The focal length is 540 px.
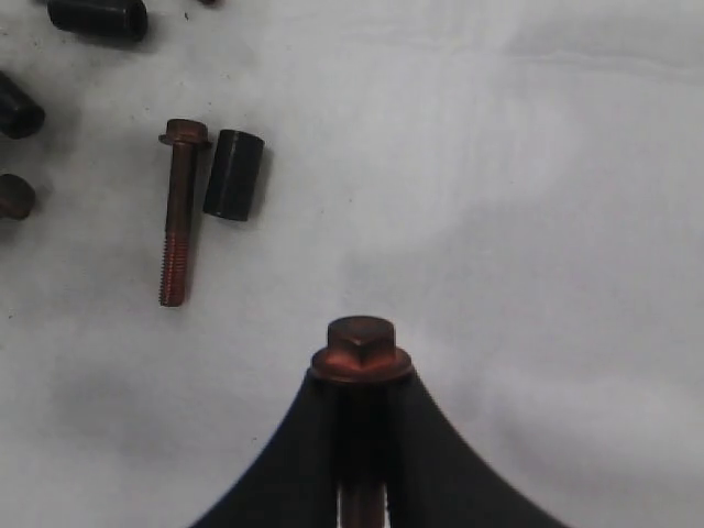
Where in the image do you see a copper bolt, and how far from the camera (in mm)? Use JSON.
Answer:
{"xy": [362, 350], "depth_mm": 95}

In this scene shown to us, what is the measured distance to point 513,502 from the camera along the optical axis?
0.213 feet

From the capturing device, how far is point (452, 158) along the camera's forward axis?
207 mm

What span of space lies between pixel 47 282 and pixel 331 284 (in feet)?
0.362

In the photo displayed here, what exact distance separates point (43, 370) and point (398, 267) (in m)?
0.143

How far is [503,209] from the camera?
20.5 cm

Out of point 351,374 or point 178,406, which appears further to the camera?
point 178,406

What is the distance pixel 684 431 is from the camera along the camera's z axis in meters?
0.200

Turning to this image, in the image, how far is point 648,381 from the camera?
0.659ft

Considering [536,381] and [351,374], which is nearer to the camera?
[351,374]

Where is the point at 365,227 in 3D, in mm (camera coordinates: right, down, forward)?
(4, -5, 208)

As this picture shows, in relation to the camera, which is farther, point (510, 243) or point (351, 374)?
point (510, 243)

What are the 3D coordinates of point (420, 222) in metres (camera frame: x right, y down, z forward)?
(0.025, -0.007, 0.207)

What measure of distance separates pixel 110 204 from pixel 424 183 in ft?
0.400

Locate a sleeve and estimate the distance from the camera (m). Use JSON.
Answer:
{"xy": [232, 174], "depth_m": 0.198}

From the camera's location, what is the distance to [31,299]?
0.212 meters

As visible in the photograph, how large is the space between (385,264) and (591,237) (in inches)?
3.04

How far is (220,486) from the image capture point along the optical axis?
0.678 feet

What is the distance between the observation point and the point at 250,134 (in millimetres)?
198
